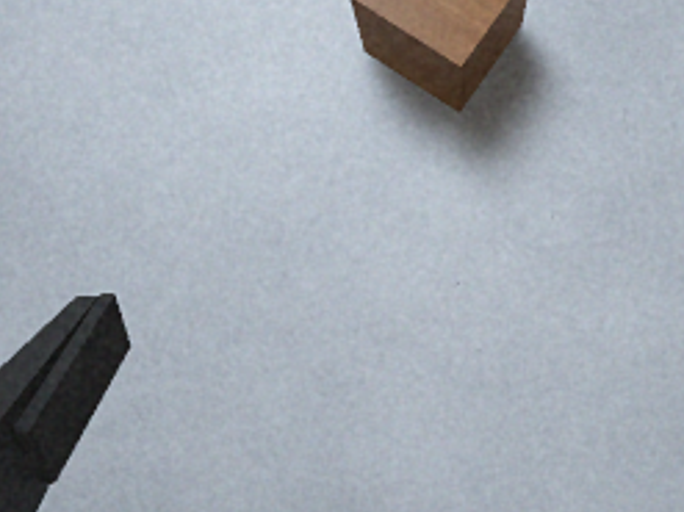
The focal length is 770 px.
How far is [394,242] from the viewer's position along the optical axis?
0.711 ft

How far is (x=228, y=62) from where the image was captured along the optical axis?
23.2 centimetres

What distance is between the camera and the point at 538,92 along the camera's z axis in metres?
0.217

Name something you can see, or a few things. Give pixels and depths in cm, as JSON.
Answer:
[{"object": "cube", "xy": [441, 4], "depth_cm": 19.0}]

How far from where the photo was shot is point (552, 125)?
0.706ft

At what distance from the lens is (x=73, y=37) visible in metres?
0.240

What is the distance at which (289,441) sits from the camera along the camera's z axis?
0.212m
